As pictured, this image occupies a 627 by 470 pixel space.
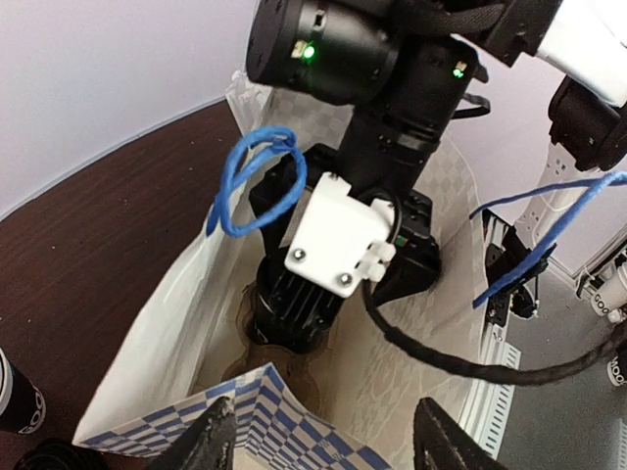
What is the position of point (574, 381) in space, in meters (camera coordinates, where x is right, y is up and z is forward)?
(0.475, -0.257, 0.458)

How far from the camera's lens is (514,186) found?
0.65m

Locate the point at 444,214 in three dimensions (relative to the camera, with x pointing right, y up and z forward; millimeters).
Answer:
(98, 24, 250)

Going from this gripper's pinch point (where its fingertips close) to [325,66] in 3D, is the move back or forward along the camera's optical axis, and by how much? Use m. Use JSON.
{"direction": "forward", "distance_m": 0.036}

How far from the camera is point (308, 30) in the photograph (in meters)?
0.12

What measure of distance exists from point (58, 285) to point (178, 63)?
1.674 feet

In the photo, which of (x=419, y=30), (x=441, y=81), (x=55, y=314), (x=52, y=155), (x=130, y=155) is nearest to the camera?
(x=419, y=30)

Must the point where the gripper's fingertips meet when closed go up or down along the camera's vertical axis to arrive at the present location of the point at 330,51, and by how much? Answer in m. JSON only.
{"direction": "up", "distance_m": 0.136}

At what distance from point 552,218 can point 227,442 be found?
0.45 m

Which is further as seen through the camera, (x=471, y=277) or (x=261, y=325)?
(x=261, y=325)

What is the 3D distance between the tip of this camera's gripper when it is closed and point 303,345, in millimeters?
270

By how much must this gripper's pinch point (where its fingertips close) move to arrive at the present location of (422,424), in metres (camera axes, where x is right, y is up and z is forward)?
(0.029, 0.000, -0.009)

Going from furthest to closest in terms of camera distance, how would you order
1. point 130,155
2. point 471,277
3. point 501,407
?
point 130,155, point 501,407, point 471,277

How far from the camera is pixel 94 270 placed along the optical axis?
38.5cm

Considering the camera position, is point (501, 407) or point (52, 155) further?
point (52, 155)

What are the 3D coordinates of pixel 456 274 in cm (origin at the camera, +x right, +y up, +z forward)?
(8.6, -1.9, 20.0)

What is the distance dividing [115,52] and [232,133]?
0.30 metres

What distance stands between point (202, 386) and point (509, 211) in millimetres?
727

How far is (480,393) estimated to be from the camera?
41.4cm

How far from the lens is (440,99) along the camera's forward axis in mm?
159

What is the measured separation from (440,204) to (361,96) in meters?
0.14

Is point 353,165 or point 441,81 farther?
point 353,165

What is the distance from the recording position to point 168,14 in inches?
19.16

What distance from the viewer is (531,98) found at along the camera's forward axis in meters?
0.52

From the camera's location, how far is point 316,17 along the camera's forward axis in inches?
4.48

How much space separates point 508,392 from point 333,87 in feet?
1.64

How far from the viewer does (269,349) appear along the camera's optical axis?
36.6 centimetres
